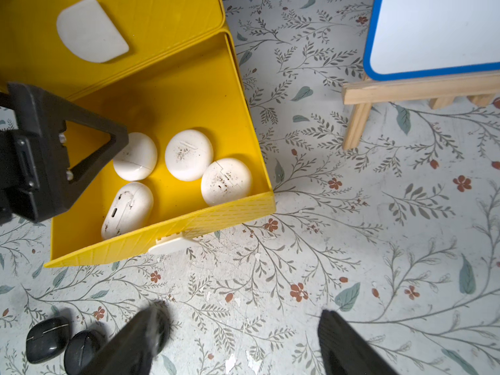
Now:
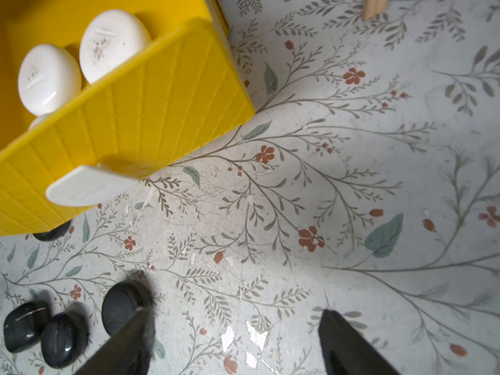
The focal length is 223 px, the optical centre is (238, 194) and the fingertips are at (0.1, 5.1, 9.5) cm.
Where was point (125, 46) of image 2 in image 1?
[200, 157]
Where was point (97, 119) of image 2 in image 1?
[200, 218]
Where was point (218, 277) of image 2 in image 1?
[227, 313]
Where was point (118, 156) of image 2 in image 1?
[193, 229]
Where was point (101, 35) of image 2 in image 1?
[184, 145]
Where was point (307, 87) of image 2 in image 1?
[304, 183]
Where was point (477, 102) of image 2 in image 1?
[406, 217]
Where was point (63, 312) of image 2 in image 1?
[85, 330]
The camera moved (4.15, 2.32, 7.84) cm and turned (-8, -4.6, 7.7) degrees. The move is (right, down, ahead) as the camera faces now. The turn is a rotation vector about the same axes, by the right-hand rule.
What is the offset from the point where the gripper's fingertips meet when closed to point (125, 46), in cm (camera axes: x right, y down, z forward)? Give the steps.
In image 1: (200, 157)
Lens distortion: small
Without the rotation = (200, 157) rotated by (8, 4.6, -7.7) degrees = (210, 129)
Parallax in x = 210 − 125 = 85 px
Pixels from centre = 210 − 238 = -28 px
Depth = (focal length × move right − pixels from centre × move ahead) ÷ parallax = (223 × 4.15 − (-28) × 7.84) ÷ 85 = (925.45 − (-219.52)) ÷ 85 = 1144.97 ÷ 85 = 13.5 cm
Right of the camera ≈ -6.9 cm
Down from the camera ≈ -8.4 cm
Offset = (right, down, depth) − fingertips = (-6.9, -8.4, 13.5) − (0.1, 5.1, 9.5) = (-7.0, -13.5, 4.0) cm
Between the fingers? no
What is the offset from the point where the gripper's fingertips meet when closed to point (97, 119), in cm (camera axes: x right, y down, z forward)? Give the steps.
In image 1: (200, 218)
Lens distortion: small
Without the rotation = (200, 218) rotated by (8, 4.6, -7.7) degrees = (220, 190)
Parallax in x = 220 − 97 = 123 px
Pixels from centre = 220 − 238 = -18 px
Depth = (focal length × move right − pixels from centre × move ahead) ÷ parallax = (223 × 4.15 − (-18) × 7.84) ÷ 123 = (925.45 − (-141.12)) ÷ 123 = 1066.57 ÷ 123 = 8.7 cm
Right of the camera ≈ -5.5 cm
Down from the camera ≈ -2.7 cm
Offset = (right, down, depth) − fingertips = (-5.5, -2.7, 8.7) − (0.1, 5.1, 9.5) = (-5.6, -7.8, -0.8) cm
Between the fingers? no
